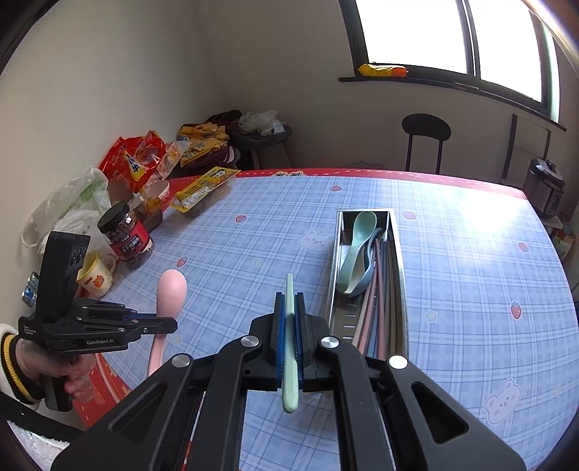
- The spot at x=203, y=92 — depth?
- 106 cm, roughly.
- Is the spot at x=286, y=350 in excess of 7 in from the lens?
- No
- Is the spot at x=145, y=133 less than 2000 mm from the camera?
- Yes
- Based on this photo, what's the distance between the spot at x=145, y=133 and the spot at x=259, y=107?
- Best guess: 69 cm.
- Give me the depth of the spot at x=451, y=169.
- Somewhere near 101 cm.
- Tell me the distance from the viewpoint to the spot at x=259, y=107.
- Maybe 117 cm.
